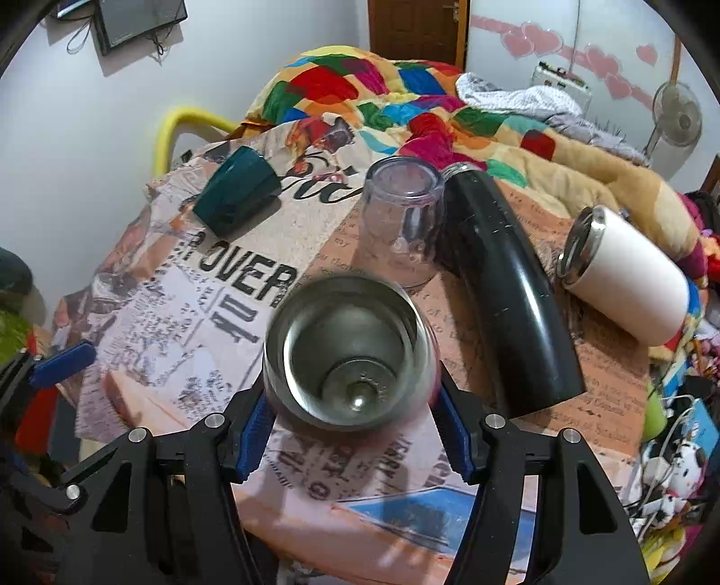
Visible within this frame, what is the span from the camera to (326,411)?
8.4 centimetres

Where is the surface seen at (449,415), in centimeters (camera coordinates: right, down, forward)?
(3.2, 3.9, 8.2)

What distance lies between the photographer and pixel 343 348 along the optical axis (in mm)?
92

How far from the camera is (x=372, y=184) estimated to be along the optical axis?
174 mm

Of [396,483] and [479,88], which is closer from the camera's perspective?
[396,483]

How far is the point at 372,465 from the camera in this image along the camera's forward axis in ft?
0.53

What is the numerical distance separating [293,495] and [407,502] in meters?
0.08

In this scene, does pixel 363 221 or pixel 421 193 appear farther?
pixel 363 221

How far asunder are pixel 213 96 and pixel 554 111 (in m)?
1.45

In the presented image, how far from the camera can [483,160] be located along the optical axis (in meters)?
0.46

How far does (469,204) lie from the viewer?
0.624 ft

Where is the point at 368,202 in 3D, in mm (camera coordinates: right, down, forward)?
(12, -64, 180)

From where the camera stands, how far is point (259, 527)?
0.14 meters

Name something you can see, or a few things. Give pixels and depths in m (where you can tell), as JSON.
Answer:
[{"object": "white tumbler", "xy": [626, 278]}, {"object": "red steel-lined cup", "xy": [348, 353], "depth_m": 0.092}, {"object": "black flask", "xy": [503, 306], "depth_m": 0.152}]

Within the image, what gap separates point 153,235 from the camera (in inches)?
15.28

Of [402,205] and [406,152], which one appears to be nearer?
[402,205]

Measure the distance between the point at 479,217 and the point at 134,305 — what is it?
0.43 meters

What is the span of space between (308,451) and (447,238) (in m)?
0.19
